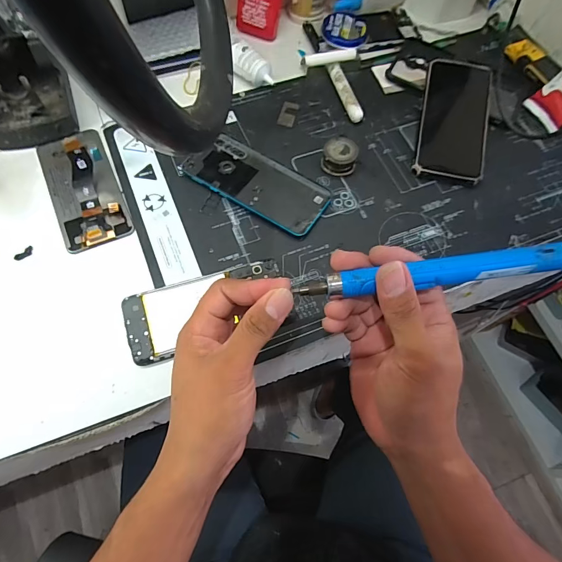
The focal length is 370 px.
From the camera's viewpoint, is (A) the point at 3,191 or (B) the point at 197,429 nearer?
(B) the point at 197,429

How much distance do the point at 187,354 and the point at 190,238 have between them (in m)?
0.19

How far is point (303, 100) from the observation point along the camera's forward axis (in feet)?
1.67

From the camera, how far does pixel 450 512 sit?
250 millimetres

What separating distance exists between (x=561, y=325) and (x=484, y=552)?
0.85 metres

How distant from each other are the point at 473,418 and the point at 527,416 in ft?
0.53

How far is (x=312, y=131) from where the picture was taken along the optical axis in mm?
487

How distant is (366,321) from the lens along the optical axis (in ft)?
0.94

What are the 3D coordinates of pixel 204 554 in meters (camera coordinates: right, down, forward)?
(-0.091, 0.321, 0.396)

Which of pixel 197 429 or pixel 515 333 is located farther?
pixel 515 333

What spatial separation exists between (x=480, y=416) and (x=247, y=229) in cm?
102.0

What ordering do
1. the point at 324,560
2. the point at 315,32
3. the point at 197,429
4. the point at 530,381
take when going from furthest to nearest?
1. the point at 530,381
2. the point at 315,32
3. the point at 324,560
4. the point at 197,429

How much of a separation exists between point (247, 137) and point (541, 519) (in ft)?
4.03

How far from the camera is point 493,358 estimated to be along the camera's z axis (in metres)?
1.13

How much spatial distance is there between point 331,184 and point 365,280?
0.753 feet

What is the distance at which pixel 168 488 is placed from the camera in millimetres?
222

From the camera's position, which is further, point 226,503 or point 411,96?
point 411,96

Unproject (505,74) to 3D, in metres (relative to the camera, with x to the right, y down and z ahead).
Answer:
(0.302, -0.274, 0.550)

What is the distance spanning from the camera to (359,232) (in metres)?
0.42

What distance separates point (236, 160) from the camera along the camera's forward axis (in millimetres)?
454

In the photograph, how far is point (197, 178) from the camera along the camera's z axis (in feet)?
1.43

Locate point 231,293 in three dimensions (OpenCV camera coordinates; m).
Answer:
(-0.035, 0.010, 0.257)

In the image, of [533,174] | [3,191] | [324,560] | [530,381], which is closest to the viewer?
[324,560]
